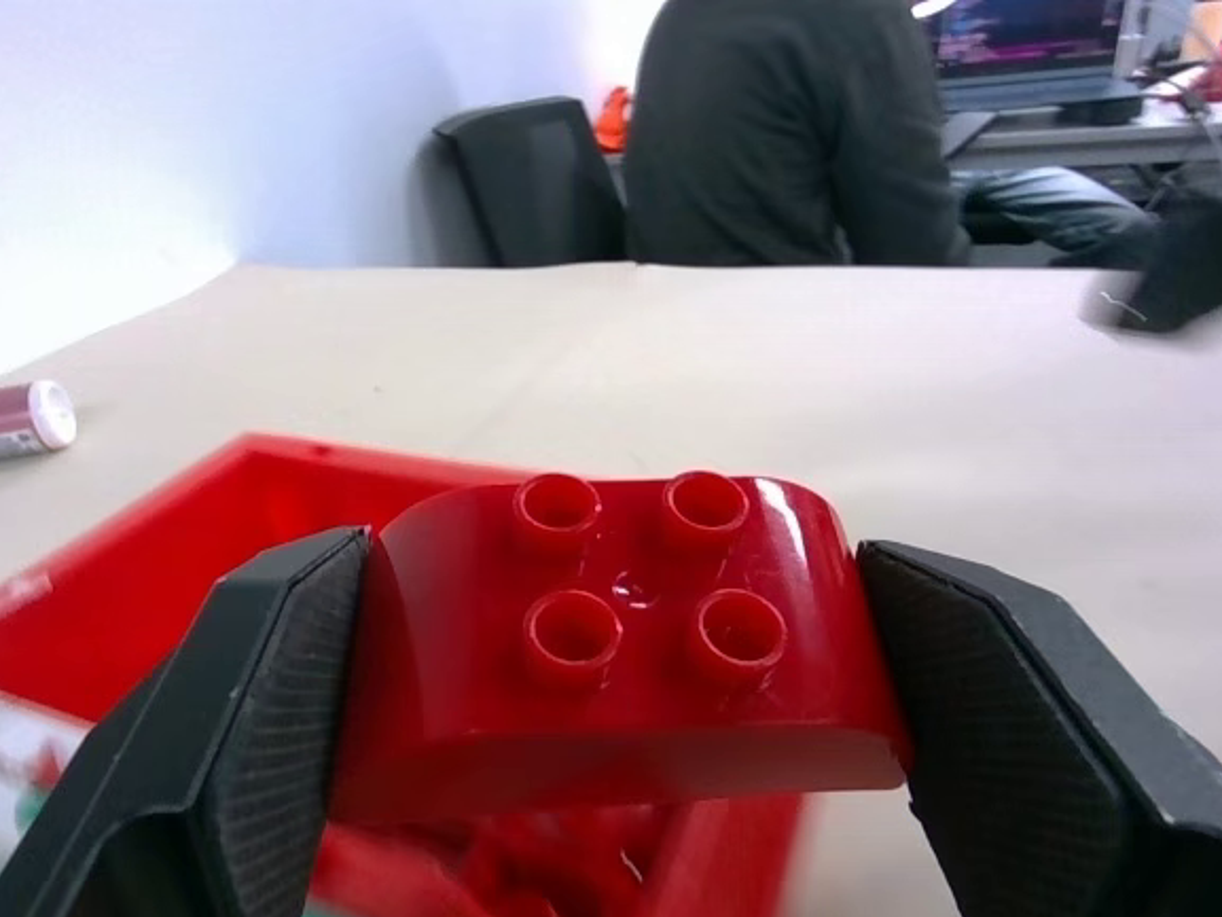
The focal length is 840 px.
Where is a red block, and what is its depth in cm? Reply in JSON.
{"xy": [647, 640], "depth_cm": 8.2}
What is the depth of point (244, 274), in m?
0.78
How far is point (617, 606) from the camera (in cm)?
8.5
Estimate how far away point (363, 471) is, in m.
0.23
